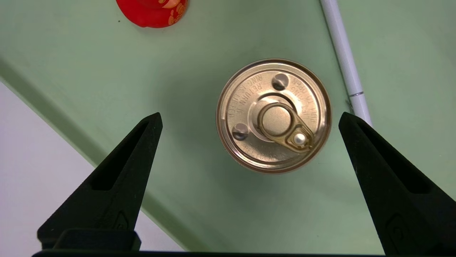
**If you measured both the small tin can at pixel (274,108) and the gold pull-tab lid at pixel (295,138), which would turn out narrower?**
gold pull-tab lid

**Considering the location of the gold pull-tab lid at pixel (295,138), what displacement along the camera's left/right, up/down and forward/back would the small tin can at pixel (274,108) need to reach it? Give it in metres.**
right: 0.012, down: 0.017, forward: 0.001

